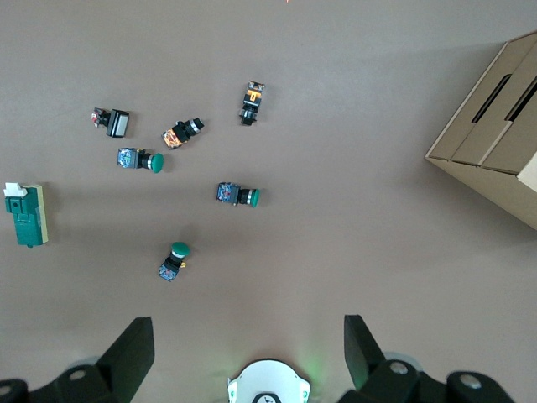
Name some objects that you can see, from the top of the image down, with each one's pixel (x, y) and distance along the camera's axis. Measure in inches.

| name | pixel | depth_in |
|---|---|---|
| small black cylindrical part | [248, 112] | 23.1 |
| small black cylindrical part | [104, 119] | 23.8 |
| small black cylindrical part | [192, 127] | 23.7 |
| cardboard box | [489, 143] | 18.3 |
| small black cylindrical part | [143, 159] | 24.3 |
| small black cylindrical part | [243, 193] | 25.0 |
| green plastic block | [28, 211] | 24.8 |
| small black cylindrical part | [174, 261] | 26.1 |

